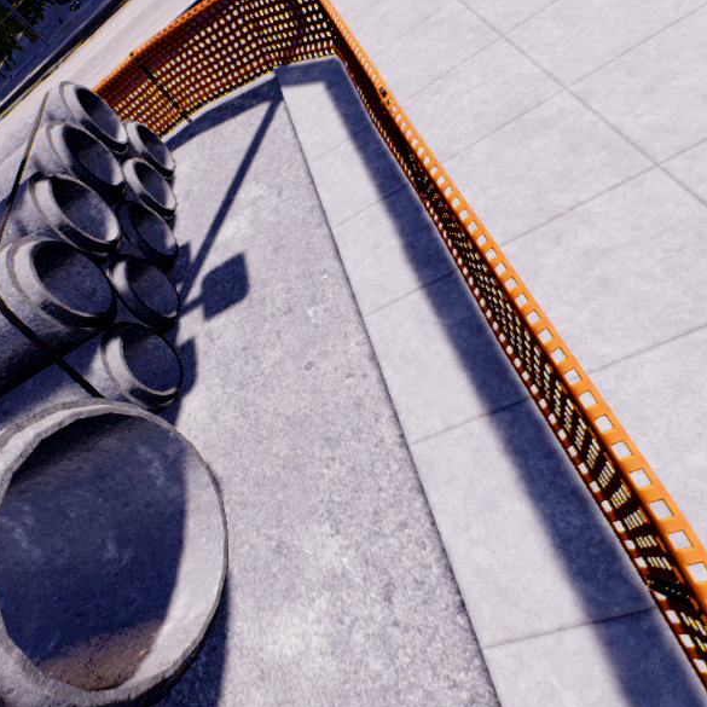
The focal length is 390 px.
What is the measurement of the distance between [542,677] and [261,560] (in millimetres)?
2084

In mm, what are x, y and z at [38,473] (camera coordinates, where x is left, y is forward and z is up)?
(2898, 3445, -1100)

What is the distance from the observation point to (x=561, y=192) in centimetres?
322

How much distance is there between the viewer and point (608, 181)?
10.1 ft

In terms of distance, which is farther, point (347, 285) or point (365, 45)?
point (365, 45)

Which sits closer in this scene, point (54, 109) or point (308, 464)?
point (308, 464)

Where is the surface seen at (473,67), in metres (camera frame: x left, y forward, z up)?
(-1.30, 4.28, 3.12)

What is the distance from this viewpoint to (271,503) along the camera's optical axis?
336cm

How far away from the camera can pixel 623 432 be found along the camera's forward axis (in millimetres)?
1450

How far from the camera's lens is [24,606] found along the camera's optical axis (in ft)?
13.3

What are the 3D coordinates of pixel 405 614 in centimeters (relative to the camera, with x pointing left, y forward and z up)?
(-35, 261, -176)

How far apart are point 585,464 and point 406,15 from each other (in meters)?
6.03

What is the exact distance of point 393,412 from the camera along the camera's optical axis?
3223 millimetres

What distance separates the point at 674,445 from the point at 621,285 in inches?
43.2

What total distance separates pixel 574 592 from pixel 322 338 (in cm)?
271

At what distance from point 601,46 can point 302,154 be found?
3388 millimetres

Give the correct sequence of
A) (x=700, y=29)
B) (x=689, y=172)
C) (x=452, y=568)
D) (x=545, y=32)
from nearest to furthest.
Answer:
(x=452, y=568) → (x=689, y=172) → (x=700, y=29) → (x=545, y=32)

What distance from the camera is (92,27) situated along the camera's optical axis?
15.0 metres

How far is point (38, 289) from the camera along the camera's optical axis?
10.8 ft

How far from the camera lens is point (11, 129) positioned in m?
5.20

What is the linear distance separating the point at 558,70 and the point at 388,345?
3108 millimetres

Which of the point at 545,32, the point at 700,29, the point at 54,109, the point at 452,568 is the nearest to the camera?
the point at 452,568

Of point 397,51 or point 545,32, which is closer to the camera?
point 545,32
